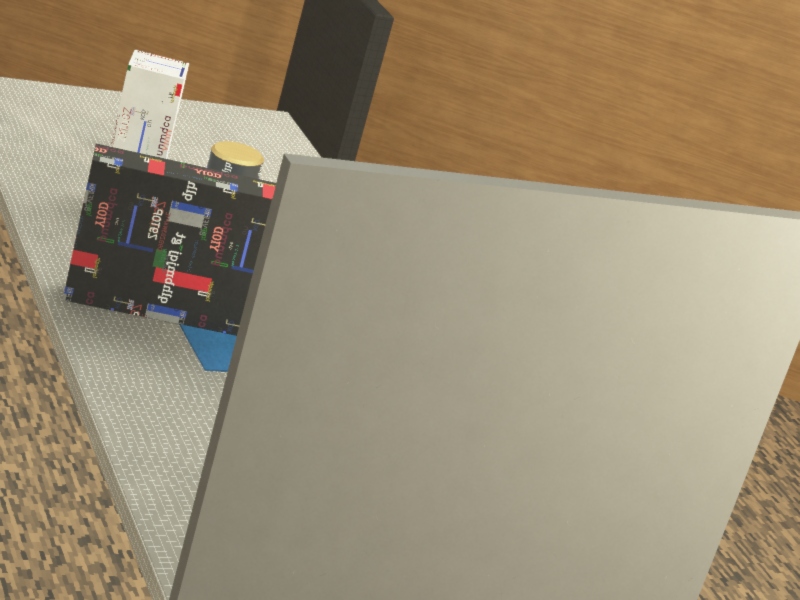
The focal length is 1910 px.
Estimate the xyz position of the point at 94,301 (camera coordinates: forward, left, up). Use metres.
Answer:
(2.329, 0.372, -0.002)

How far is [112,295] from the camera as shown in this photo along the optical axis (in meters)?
2.327

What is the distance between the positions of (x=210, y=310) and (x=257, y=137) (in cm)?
71.8

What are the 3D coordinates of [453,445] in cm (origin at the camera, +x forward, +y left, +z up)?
(179.3, -5.0, -13.7)

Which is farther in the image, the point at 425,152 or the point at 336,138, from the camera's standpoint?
the point at 425,152

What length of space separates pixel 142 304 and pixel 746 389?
799mm

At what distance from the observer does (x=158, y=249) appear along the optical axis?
7.563 ft

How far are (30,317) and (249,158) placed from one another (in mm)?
1808

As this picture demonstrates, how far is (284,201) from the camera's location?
1.604 m

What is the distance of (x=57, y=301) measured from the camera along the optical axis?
2326 mm

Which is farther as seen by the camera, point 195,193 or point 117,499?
point 195,193

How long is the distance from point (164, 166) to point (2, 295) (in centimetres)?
215.5

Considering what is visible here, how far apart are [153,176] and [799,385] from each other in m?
3.046

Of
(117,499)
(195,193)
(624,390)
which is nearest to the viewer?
(624,390)

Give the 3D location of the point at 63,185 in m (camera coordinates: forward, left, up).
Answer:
(2.644, 0.465, 0.158)

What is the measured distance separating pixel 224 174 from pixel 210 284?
0.443 feet

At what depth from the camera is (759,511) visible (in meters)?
4.378

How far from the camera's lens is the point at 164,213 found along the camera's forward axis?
2.285 m

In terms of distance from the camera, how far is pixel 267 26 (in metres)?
4.964

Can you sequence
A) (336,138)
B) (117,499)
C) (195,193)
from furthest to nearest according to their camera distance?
(336,138), (195,193), (117,499)

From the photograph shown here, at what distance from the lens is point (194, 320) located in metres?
2.350

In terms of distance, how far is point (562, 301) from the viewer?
175.6cm

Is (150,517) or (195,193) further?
(195,193)
